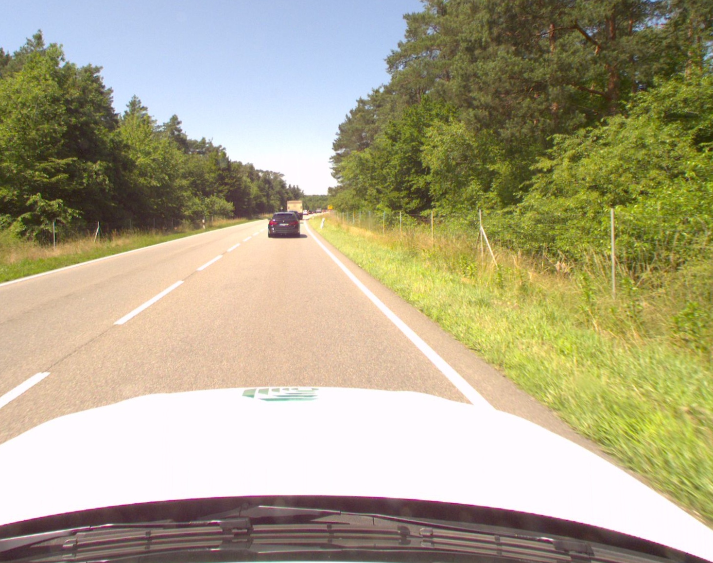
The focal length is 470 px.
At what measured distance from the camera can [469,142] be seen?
24268mm

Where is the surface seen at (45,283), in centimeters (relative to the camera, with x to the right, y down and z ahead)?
(-688, 11, 958)

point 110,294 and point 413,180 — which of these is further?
point 413,180

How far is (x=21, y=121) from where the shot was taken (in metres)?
21.7

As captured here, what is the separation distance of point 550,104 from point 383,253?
7.39 meters

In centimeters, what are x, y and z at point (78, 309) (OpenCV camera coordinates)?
(-443, 47, 703)

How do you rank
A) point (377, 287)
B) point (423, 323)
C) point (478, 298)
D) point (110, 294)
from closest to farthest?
1. point (423, 323)
2. point (478, 298)
3. point (110, 294)
4. point (377, 287)

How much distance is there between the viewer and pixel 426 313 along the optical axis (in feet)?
23.9

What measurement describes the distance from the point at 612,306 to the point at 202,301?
19.1ft

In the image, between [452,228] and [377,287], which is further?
[452,228]

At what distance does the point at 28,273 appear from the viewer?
1085cm

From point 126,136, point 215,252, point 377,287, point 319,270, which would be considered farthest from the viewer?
point 126,136

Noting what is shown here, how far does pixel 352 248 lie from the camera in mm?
17170

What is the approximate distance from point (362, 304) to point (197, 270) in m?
5.83

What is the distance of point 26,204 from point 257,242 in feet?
46.9

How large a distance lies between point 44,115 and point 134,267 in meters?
18.8

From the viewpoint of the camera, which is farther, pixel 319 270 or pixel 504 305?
pixel 319 270

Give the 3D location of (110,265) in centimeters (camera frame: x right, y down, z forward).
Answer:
(-729, -41, 1304)

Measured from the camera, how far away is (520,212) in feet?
58.1

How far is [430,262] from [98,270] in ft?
29.5

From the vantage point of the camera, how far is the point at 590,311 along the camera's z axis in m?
7.74

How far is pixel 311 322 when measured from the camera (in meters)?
6.72

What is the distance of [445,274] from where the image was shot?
1080cm
